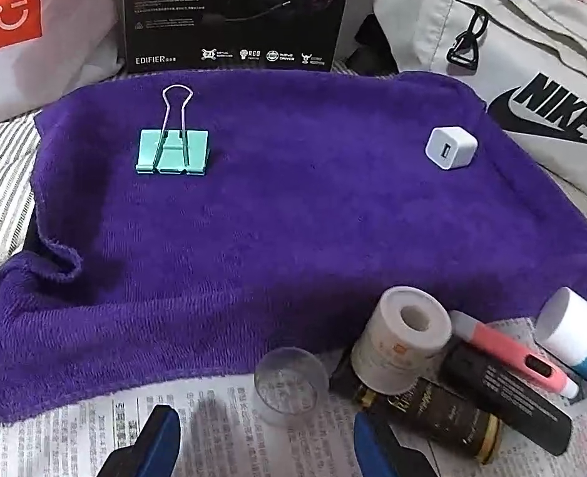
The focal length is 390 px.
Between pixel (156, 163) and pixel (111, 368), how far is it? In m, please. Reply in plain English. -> 0.132 meters or so.
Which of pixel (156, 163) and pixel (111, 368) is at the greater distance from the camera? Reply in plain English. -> It's pixel (156, 163).
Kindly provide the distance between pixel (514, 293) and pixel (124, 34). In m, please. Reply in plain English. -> Close to 0.373 meters.
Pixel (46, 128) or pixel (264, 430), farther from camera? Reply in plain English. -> Pixel (46, 128) lies farther out.
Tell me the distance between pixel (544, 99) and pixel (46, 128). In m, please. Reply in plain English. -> Looks like 0.414 meters.
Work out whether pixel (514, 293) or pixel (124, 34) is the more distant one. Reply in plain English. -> That would be pixel (124, 34).
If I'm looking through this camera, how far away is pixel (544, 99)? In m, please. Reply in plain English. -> 0.301 meters.
